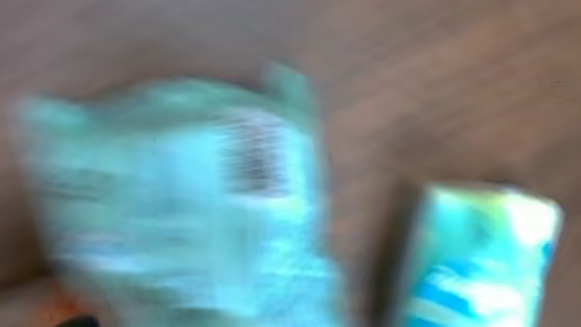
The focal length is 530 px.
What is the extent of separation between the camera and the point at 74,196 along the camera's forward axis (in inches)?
6.23

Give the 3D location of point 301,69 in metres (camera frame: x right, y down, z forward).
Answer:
(0.004, -0.033, 0.184)

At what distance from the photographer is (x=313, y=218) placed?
6.83 inches

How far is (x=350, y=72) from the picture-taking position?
0.187 meters

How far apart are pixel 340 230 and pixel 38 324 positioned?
0.338 ft

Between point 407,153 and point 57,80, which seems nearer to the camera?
point 57,80

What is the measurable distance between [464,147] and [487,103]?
0.063 feet

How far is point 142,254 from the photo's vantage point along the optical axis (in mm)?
160

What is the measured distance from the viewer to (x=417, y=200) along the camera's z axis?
196 millimetres

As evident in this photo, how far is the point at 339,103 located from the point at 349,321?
8.2cm

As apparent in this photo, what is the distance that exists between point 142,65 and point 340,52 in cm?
6.5

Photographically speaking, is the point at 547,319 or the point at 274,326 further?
the point at 547,319

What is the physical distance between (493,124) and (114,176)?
0.135 meters

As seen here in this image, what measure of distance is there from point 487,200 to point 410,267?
1.38 inches

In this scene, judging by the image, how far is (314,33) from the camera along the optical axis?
18.3 centimetres

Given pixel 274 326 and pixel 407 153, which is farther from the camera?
pixel 407 153

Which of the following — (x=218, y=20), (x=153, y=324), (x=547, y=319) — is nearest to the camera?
(x=153, y=324)

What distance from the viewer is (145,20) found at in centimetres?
17.5

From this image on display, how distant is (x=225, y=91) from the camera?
177 mm

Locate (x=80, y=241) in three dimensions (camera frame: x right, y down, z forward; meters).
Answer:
(-0.058, 0.022, 0.157)

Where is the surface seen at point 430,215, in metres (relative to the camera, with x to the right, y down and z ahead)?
(0.048, 0.018, 0.175)

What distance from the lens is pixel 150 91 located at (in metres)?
0.177

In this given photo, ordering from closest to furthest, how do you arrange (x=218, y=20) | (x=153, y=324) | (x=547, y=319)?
(x=153, y=324), (x=218, y=20), (x=547, y=319)
